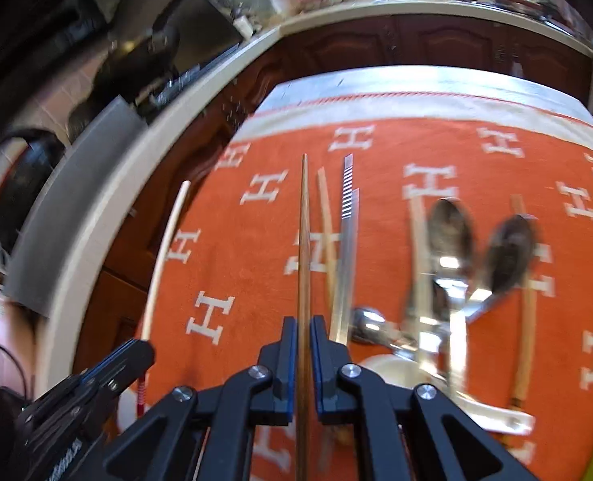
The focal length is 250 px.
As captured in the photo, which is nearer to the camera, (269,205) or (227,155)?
(269,205)

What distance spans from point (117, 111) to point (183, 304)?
33.6cm

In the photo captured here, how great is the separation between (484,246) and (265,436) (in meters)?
0.21

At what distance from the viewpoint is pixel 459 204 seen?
0.17 meters

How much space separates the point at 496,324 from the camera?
4.55 inches

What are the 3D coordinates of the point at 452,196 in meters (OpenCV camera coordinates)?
(0.131, -0.040, 0.177)

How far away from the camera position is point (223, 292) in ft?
0.71

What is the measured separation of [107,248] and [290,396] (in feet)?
1.04

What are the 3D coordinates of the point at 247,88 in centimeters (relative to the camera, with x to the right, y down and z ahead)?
(-11.9, -37.2, 51.1)

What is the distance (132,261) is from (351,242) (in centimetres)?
31.5

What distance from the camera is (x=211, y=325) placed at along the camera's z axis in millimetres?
202

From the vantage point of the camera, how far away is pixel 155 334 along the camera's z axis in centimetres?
22.3

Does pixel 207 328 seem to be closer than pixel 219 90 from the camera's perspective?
Yes

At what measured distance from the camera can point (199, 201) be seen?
1.014 feet

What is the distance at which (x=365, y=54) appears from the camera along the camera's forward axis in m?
0.59

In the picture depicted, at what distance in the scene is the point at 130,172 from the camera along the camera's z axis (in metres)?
0.28

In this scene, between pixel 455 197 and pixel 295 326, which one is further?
pixel 455 197

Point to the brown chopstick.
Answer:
[303, 239]
